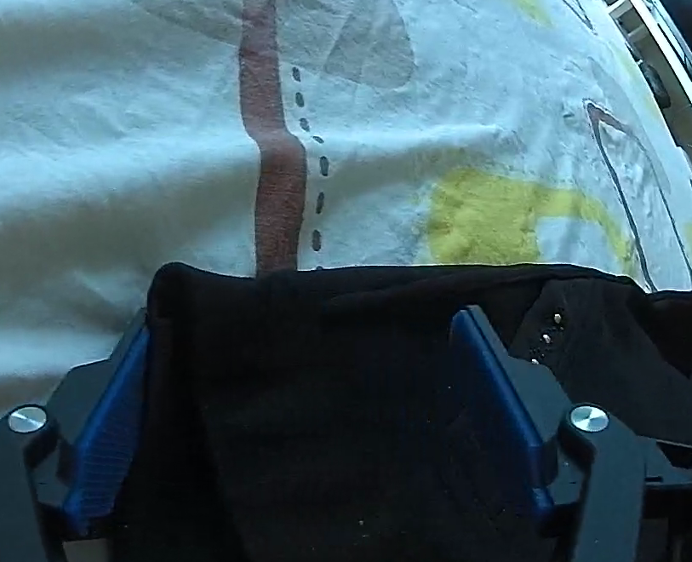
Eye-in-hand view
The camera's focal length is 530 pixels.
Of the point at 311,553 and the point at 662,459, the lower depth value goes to the point at 662,459.
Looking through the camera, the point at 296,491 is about 12 centimeters away.
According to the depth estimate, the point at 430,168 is 21 centimeters from the camera.
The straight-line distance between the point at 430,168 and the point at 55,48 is 15 centimeters.
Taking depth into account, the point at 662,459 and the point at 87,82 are 15 centimeters apart.
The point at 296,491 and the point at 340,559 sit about 2 centimeters from each other.
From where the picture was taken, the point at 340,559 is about 12 centimeters away.
